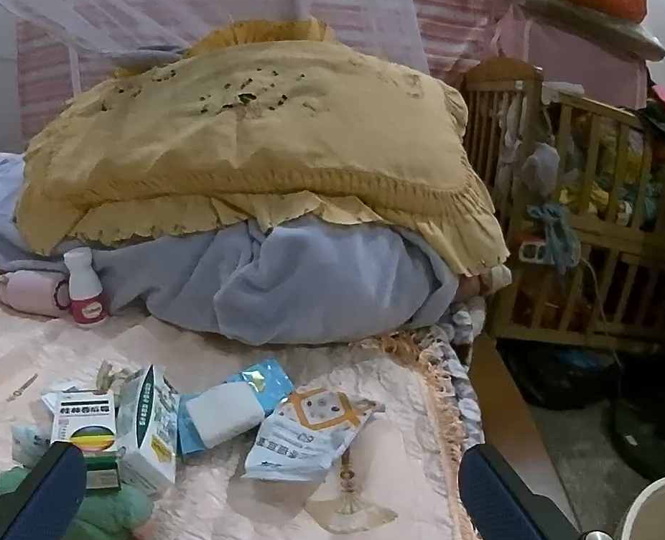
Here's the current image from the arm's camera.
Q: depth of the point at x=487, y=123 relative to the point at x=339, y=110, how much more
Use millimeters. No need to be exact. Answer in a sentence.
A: My estimate is 686 millimetres.
